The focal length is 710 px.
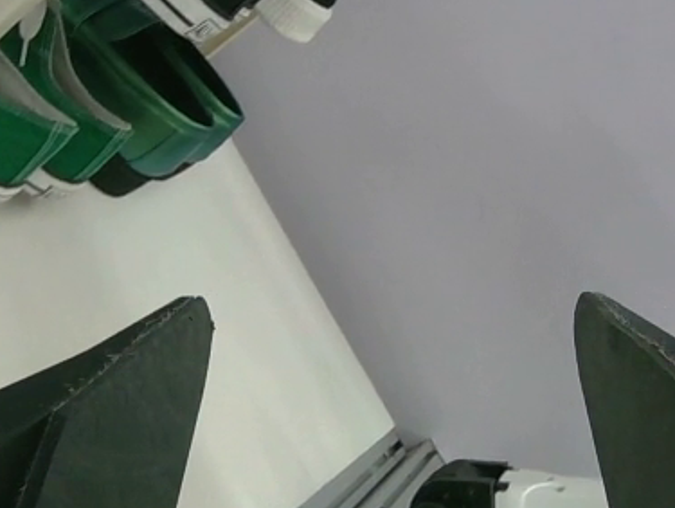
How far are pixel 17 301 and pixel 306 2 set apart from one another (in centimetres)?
31.4

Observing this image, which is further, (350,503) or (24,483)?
(350,503)

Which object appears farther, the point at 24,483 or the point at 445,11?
the point at 445,11

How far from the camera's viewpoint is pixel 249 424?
60.4 cm

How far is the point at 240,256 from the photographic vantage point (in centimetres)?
75.3

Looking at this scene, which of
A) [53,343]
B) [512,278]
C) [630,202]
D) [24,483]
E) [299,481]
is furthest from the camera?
[512,278]

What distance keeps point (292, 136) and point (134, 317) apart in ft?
1.391

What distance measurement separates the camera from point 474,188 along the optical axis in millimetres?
840

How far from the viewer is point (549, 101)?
80.3cm

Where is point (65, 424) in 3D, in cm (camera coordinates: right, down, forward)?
(-3.3, 2.1, 8.9)

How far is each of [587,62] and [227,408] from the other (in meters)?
0.549

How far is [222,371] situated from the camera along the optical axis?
0.613m

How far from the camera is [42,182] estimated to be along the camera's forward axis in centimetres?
48.3

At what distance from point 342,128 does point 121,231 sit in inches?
14.67

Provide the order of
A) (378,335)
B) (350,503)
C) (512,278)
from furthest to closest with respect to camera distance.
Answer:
1. (378,335)
2. (512,278)
3. (350,503)

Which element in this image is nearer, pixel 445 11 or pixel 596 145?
pixel 596 145

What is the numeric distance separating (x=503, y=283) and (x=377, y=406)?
20.8 cm

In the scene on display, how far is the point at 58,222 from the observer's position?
54.3 centimetres

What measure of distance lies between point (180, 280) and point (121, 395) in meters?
0.543

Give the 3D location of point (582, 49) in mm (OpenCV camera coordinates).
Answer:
(283, -236, 786)

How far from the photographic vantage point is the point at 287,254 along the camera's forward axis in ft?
2.798

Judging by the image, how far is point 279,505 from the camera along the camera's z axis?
57.7 cm

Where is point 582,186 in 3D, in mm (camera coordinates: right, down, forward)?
(284, -78, 797)
